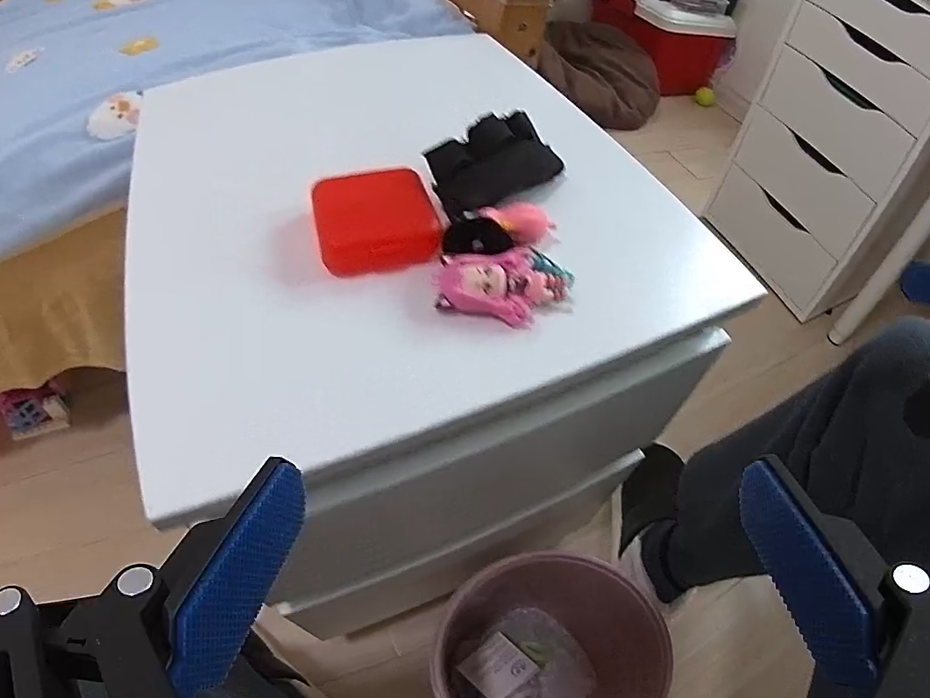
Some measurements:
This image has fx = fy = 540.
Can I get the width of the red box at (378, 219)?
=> approx. 6.3 cm
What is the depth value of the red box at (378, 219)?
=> approx. 26.3 cm
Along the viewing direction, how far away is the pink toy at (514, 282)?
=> approx. 25.6 cm
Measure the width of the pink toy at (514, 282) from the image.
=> approx. 3.2 cm
